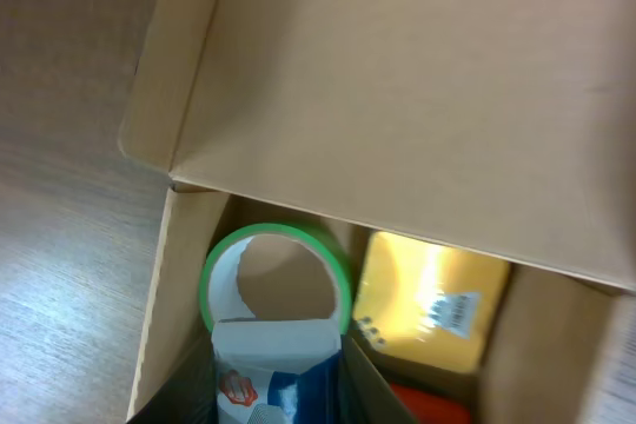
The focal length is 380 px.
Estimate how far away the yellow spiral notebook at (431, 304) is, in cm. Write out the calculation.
True size ≈ 8.0 cm
Opposite edges: (360, 287), (493, 319)
Size in the image = √((493 - 360)² + (319 - 287)²) = 137 px
Distance = focal length · true size / size in the image = 380 · 8.0 / 137 = 22.2 cm
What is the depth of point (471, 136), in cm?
15.3
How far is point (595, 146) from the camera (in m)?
0.14
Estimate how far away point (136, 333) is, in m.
0.30
